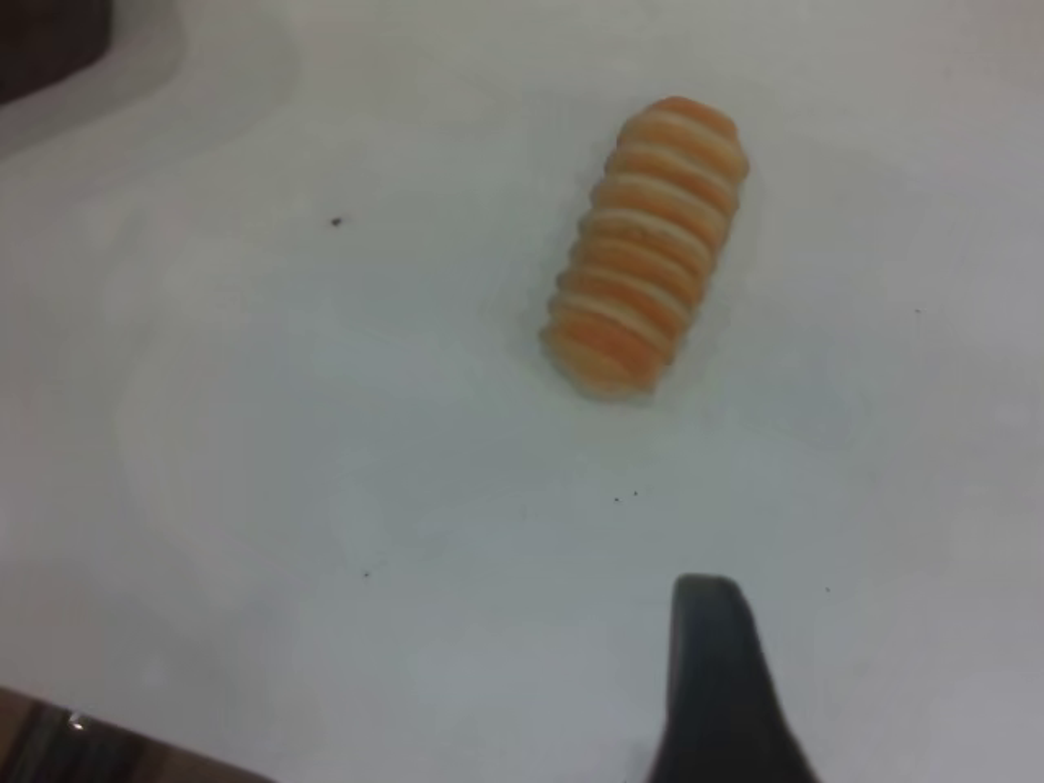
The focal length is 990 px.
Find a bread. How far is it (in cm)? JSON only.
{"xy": [646, 247], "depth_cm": 42.3}
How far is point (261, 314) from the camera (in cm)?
45.9
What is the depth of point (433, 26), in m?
0.52
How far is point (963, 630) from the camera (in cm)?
40.1
